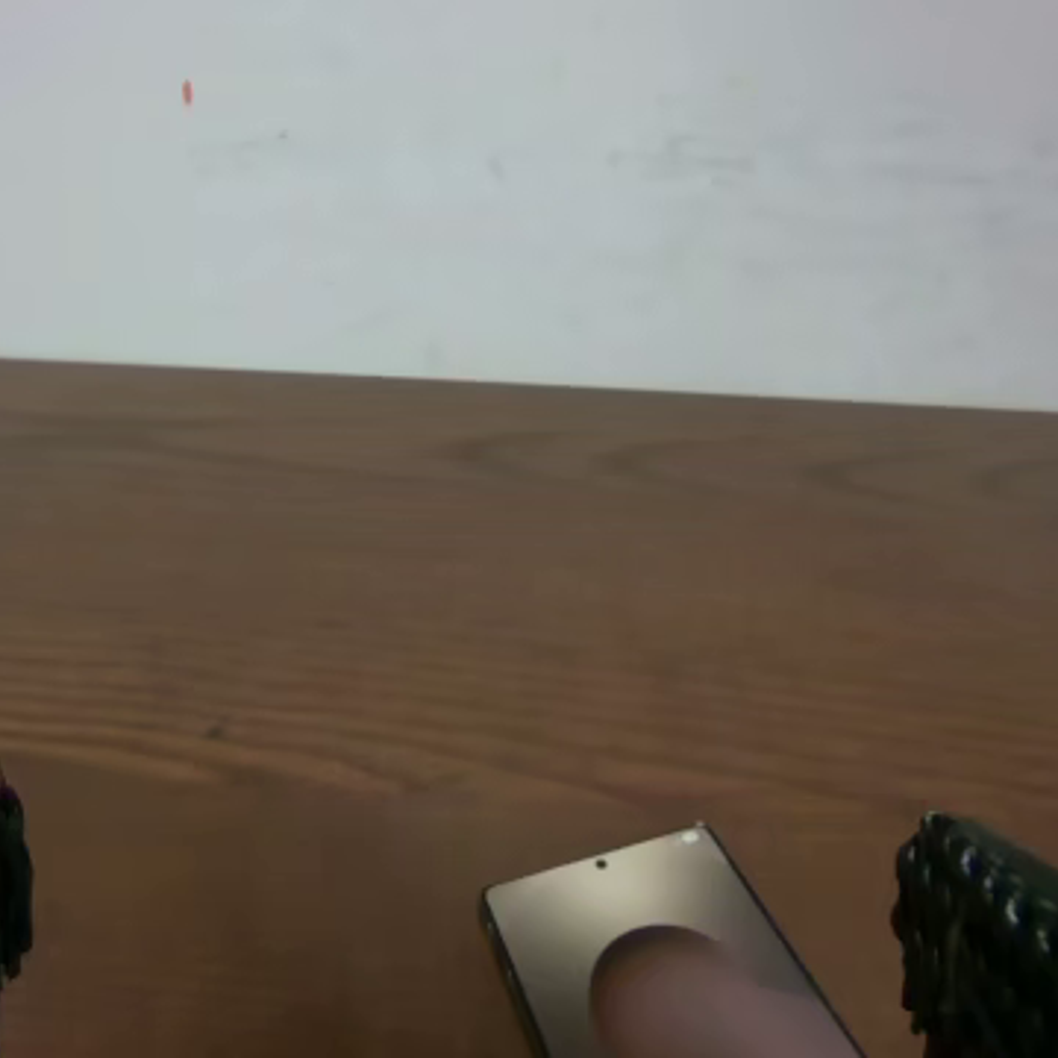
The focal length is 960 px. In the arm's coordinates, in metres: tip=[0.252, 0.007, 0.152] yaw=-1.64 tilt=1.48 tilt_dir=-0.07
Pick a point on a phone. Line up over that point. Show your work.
Phone: at (648, 959)
Spot straight below the gripper: below the image
Gap right in the image ~ 0.051 m
Gap up in the image ~ 0.097 m
Image right, in the arm's axes = (cos(yaw), sin(yaw)) = (cos(-1.64), sin(-1.64)) = (-0.069, -0.998)
Image up, in the arm's axes = (-sin(yaw), cos(yaw)) = (0.998, -0.069)
Move = gap right * image right + gap up * image up = 0.051 * (-0.069, -0.998) + 0.097 * (0.998, -0.069) = (0.093, -0.058) m
Target = tip + move = (0.252, 0.007) + (0.093, -0.058) = (0.345, -0.051) m
Length of the move = sqrt(0.093**2 + (-0.058)**2) = 0.110 m
Lined up to begin with (within 0.02 m)? 0.110 >= 0.02, so no
